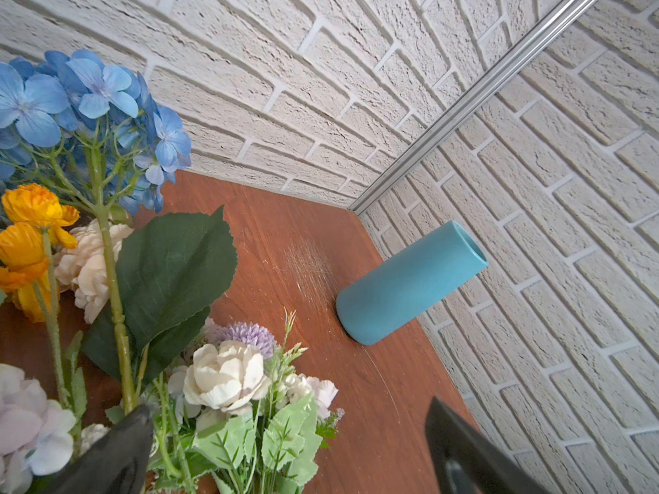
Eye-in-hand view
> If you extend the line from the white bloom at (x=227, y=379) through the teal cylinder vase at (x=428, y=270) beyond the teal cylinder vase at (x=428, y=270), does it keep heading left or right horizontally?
right
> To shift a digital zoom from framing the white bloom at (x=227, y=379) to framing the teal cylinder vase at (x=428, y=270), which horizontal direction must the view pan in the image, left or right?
right
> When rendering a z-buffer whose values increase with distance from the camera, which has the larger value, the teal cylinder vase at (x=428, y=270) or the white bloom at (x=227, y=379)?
the teal cylinder vase
